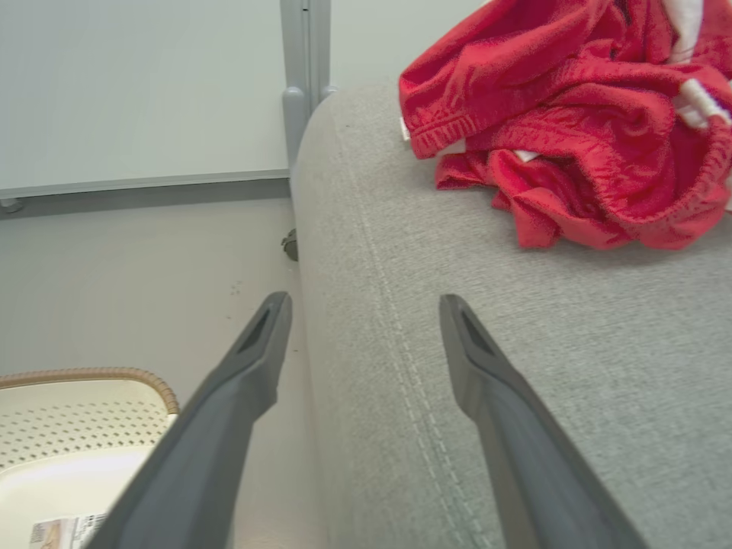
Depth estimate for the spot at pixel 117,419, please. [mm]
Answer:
400
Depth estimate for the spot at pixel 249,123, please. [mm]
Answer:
680
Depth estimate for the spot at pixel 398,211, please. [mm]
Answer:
255
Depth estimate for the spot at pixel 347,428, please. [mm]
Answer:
213
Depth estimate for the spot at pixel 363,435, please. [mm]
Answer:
197
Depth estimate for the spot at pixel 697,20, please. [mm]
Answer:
189
